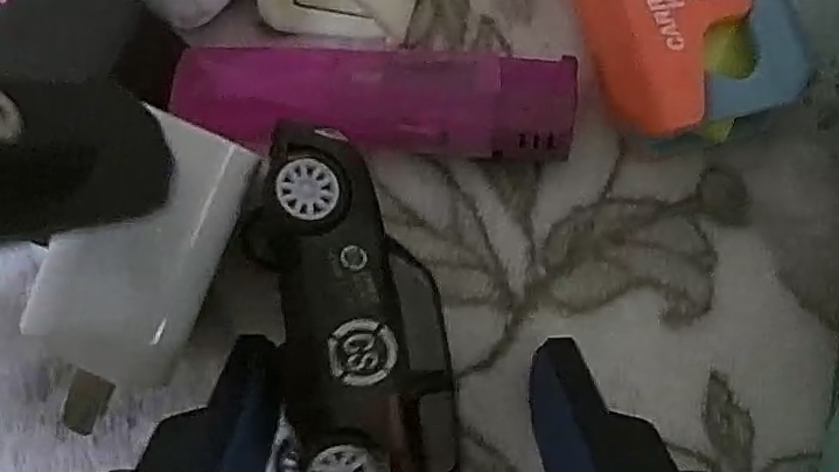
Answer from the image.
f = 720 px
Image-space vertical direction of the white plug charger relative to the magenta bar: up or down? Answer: down
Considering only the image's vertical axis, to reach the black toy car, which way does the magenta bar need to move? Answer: down
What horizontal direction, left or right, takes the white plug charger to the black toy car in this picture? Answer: right
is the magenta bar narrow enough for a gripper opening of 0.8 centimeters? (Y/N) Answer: N
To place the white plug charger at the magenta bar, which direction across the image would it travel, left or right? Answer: right
